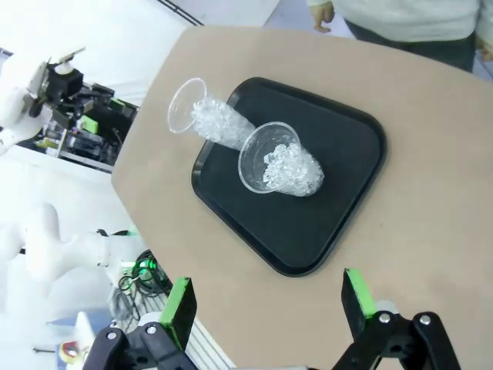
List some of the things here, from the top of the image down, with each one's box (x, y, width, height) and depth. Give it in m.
1. black tray: [192, 78, 194, 199], 0.407 m
2. clear plastic cup: [167, 78, 88, 72], 0.432 m
3. clear plastic cup: [238, 122, 86, 75], 0.374 m

